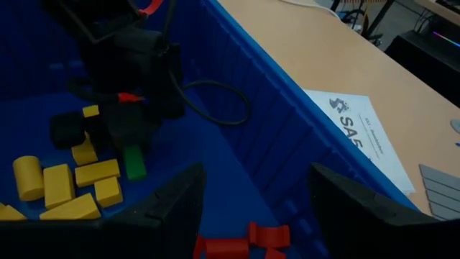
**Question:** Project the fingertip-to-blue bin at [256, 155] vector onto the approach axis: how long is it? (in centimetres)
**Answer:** 25.1 cm

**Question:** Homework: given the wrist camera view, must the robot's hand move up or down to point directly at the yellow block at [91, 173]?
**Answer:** down

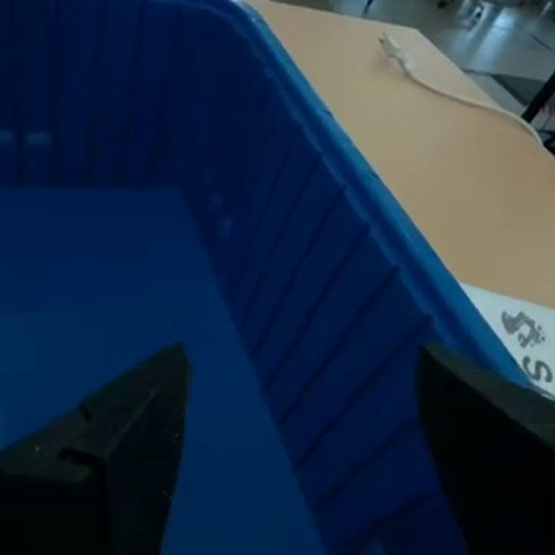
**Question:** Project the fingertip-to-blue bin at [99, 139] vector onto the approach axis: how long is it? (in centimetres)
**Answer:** 36.7 cm

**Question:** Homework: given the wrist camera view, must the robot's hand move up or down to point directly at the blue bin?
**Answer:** up

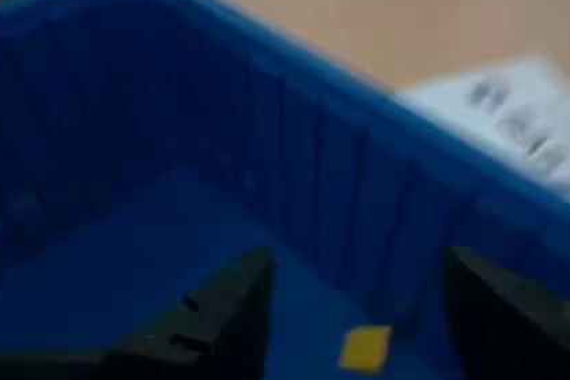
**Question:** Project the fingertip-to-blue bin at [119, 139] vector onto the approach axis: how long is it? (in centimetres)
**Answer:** 29.6 cm

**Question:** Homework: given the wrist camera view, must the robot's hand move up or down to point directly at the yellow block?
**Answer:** down

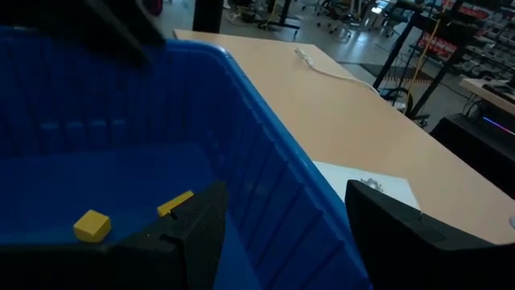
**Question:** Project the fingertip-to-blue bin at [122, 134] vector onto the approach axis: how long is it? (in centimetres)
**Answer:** 35.0 cm

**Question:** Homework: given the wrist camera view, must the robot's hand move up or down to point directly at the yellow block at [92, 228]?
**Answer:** down

